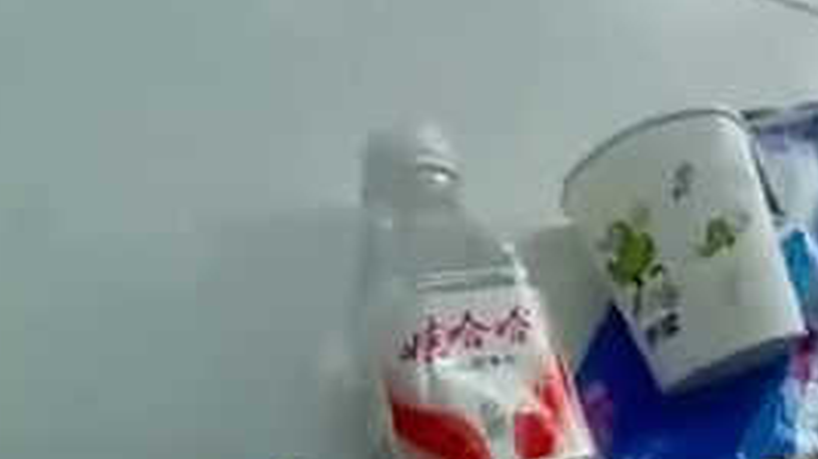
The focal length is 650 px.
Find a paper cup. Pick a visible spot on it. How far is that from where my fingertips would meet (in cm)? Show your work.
Where the fingertips would meet: pixel (492, 454), depth: about 12.4 cm
Paper cup: pixel (669, 200), depth: about 20.0 cm
Ahead = object depth - fingertip depth = 20.0 - 12.4 = 7.6 cm
Right of the fingertips: about 5.4 cm
Down from the fingertips: about -5.2 cm
Total distance = sqrt(ahead^2 + right^2 + down^2) = sqrt(7.6^2 + 5.4^2 + (-5.2)^2) = 10.7 cm
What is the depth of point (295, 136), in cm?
23.9
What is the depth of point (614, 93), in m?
0.315
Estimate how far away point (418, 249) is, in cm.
17.5
